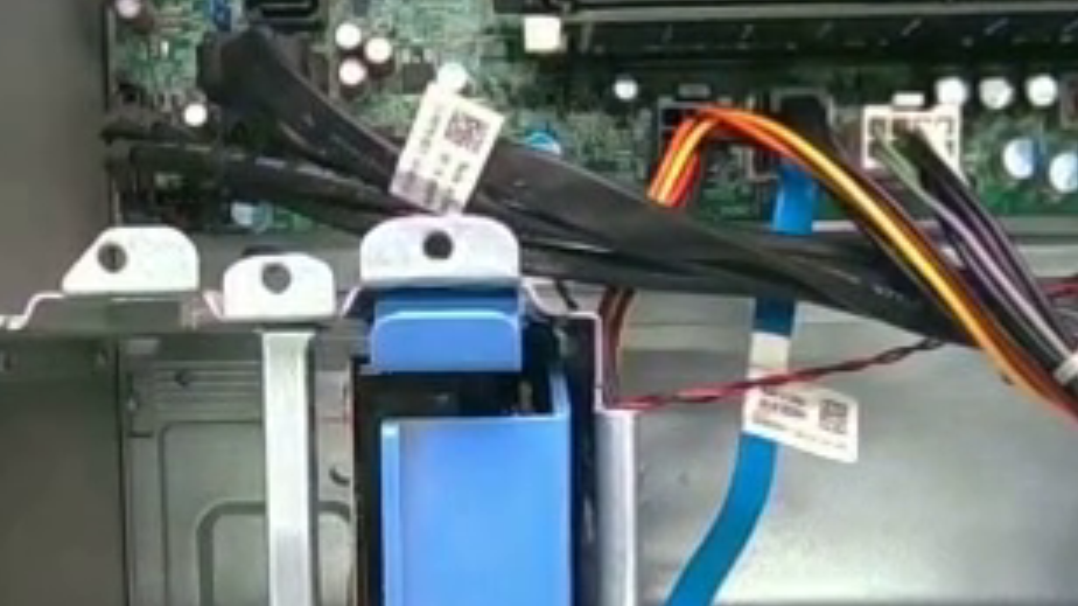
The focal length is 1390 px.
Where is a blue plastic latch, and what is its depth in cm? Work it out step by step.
Position in the image: (470, 485)
Opposite edges: (383, 516), (568, 512)
Span in pixels = sqrt((568 - 383)^2 + (516 - 512)^2) = 185 px
Physical span ≈ 2.1 cm
Depth = focal length * physical span / span in pixels = 1390 * 2.1 / 185 = 15.8 cm
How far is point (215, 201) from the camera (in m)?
0.288
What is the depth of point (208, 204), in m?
0.289
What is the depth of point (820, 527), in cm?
31.3
